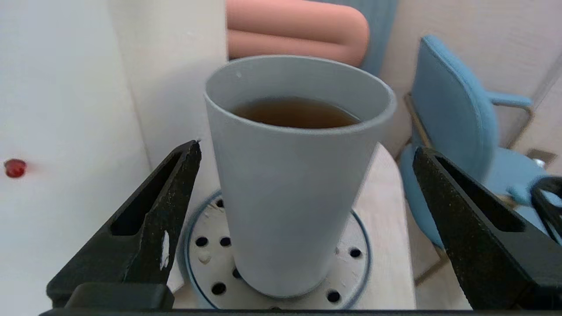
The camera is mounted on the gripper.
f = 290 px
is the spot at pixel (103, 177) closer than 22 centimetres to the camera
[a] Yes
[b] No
a
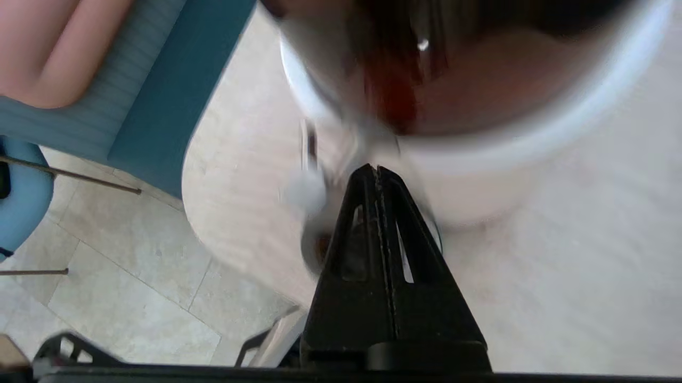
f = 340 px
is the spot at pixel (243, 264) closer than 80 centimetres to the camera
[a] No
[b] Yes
b
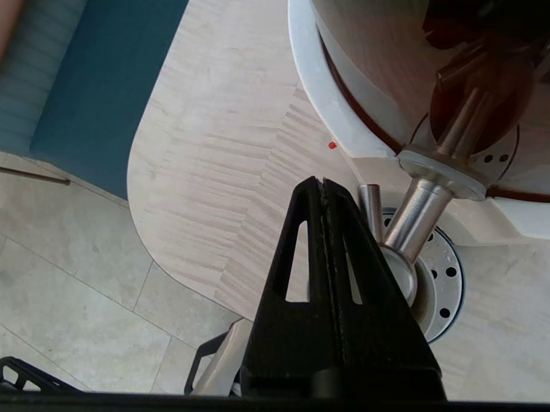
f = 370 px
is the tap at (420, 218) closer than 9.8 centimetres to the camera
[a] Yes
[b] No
b
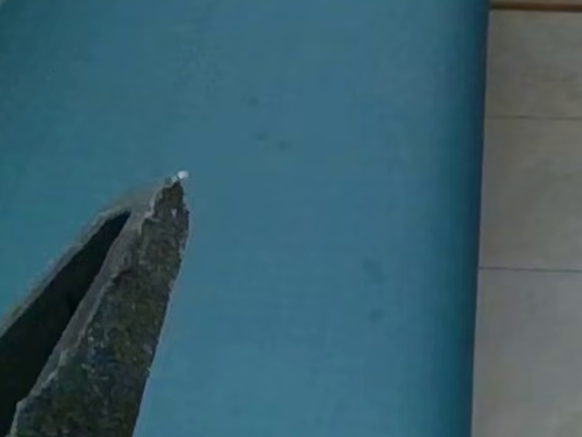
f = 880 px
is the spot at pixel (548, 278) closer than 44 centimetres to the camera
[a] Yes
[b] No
b
